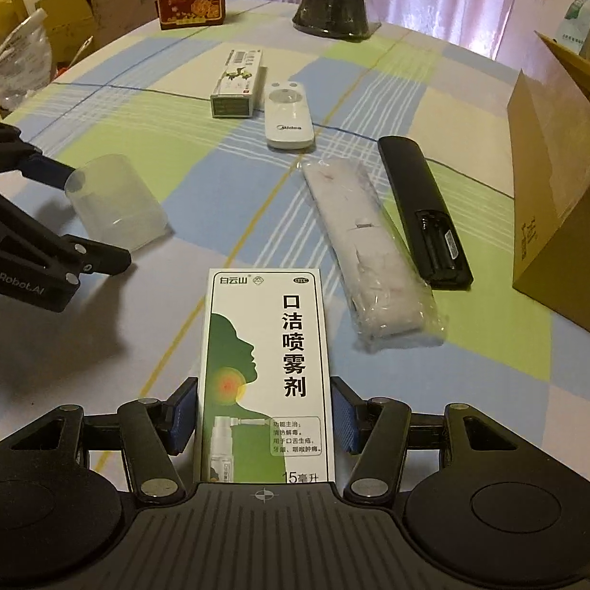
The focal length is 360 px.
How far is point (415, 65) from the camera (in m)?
0.394
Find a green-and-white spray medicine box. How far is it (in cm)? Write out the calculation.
Pixel: (263, 381)
Endpoints: (199, 376), (328, 376)
Size in pixels = 328 − 199 = 129 px
Physical size ≈ 4.7 cm
Depth = focal length × physical size / size in pixels = 360 × 4.7 / 129 = 13.1 cm
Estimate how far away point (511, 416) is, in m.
0.162
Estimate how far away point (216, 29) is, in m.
0.451
